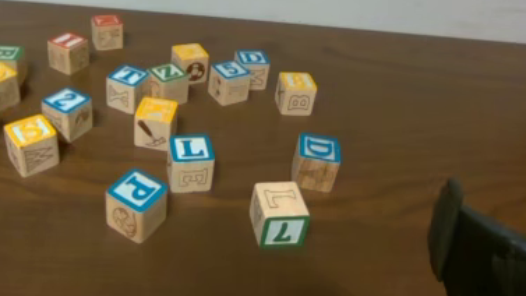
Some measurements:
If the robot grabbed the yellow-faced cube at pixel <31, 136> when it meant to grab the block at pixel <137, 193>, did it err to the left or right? left
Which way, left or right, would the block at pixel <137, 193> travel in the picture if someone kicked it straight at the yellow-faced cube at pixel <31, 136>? left
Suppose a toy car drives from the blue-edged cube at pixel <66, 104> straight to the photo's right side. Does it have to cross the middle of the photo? yes
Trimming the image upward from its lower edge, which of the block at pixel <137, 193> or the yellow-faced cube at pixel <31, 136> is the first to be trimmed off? the block
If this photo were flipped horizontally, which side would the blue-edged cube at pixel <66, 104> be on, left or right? right
